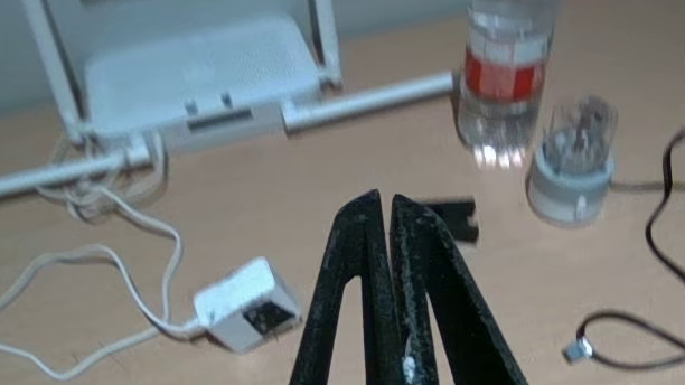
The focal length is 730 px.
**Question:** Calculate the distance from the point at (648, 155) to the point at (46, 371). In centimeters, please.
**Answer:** About 50.3 centimeters.

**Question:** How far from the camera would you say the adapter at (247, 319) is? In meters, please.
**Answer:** About 0.480 meters.

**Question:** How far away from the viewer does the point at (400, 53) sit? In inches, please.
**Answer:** About 28.6 inches.

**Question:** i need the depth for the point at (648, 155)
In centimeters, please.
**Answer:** About 61.6 centimeters.

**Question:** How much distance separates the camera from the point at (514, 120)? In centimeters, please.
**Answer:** About 59.7 centimeters.

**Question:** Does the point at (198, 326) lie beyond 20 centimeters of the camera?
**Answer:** Yes.

